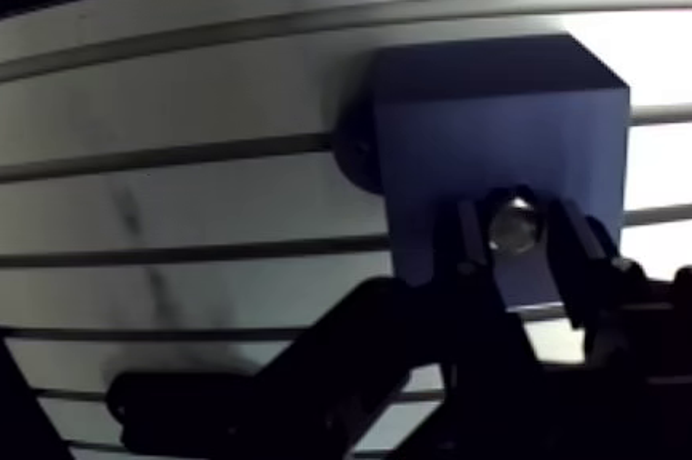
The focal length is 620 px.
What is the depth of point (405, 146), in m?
0.175
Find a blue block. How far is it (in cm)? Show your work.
Location: (501, 109)
Endpoints: (381, 168), (626, 143)
Apparent span = √((626 - 381)² + (168 - 143)²) = 246 px
Real span ≈ 7.3 cm
Distance = focal length × real span / apparent span = 620 × 7.3 / 246 = 18.4 cm
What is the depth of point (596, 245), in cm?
14.9
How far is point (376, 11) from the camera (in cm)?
23.1
